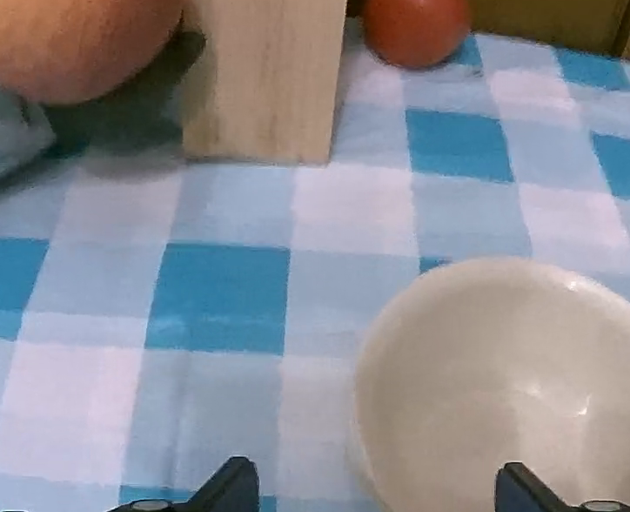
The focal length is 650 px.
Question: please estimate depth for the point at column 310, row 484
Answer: Roughly 20.8 centimetres

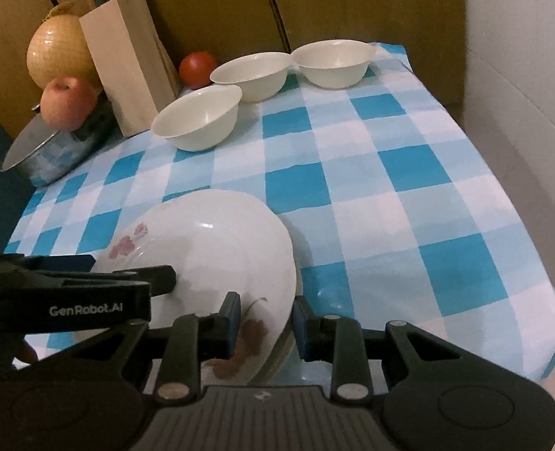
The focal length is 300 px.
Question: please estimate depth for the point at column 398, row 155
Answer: Roughly 26.8 centimetres

